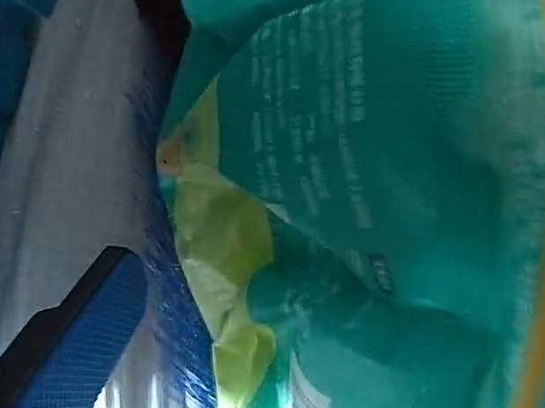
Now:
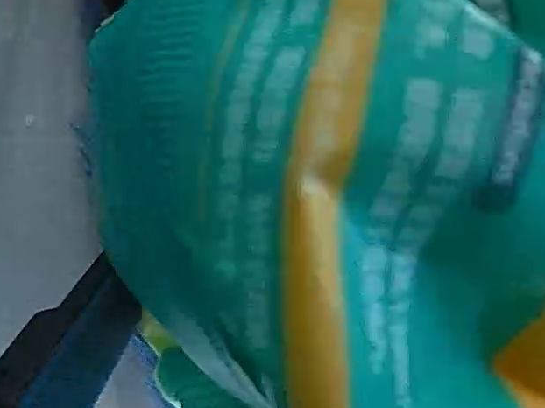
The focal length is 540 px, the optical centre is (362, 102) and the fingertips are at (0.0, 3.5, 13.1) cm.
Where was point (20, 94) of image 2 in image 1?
[83, 71]
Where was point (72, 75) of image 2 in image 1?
[129, 54]
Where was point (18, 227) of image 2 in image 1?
[66, 177]
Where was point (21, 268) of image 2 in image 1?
[63, 219]
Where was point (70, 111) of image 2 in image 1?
[124, 83]
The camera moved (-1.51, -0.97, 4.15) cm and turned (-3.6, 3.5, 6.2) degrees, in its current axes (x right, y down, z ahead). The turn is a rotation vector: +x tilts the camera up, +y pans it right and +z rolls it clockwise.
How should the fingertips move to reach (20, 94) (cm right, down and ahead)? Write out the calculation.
In image 1: (83, 71)
Lens distortion: significant, but it mostly cancels in the depth
With the camera's turn undone = (83, 71) rotated by (3.6, -3.5, -6.2) degrees = (35, 69)
Shift in y = 69 - 94 = -25 px
Pixels from centre = 69 - 102 = -33 px
Depth = (focal length * move down - pixels from centre * move ahead) / shift = (540 * (-0.97) - (-33) * 4.15) / (-25) = (-523.8 - (-136.95)) / (-25) = -386.85 / (-25) = 15.5 cm
Right of the camera: about -11.5 cm
Down from the camera: about -0.3 cm
Offset = (right, down, depth) - fingertips = (-11.5, -0.3, 15.5) - (0.0, 3.5, 13.1) = (-11.5, -3.8, 2.4) cm
Between the fingers? no
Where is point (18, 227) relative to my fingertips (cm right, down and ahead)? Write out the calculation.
In image 1: (66, 177)
Lens distortion: too large to triangulate
Depth: about 15.2 cm
Right of the camera: about -11.6 cm
Down from the camera: about 4.2 cm
Offset = (right, down, depth) - fingertips = (-11.6, 4.2, 15.2) - (0.0, 3.5, 13.1) = (-11.6, 0.7, 2.1) cm
Between the fingers? no
